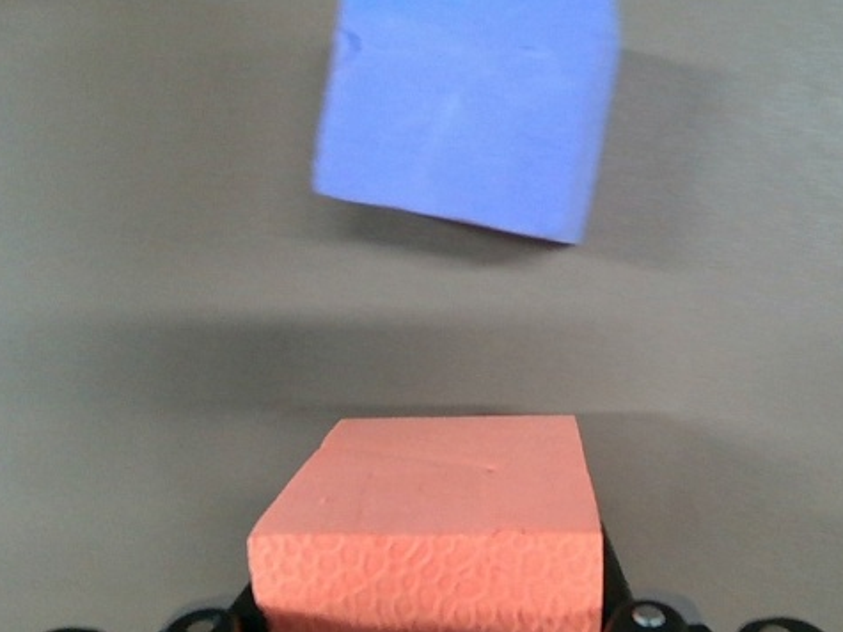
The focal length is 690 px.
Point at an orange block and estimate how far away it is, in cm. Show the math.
Position in the image: (428, 556)
Edges: (251, 572), (602, 567)
Size in the image = sqrt((602 - 251)^2 + (572 - 567)^2) = 351 px
Physical size ≈ 5.7 cm
Depth = focal length * physical size / size in the image = 690 * 5.7 / 351 = 11.2 cm
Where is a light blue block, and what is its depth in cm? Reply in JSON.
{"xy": [472, 77], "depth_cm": 14.8}
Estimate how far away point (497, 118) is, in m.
0.148
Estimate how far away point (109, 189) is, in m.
0.234
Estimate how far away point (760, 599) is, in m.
0.202
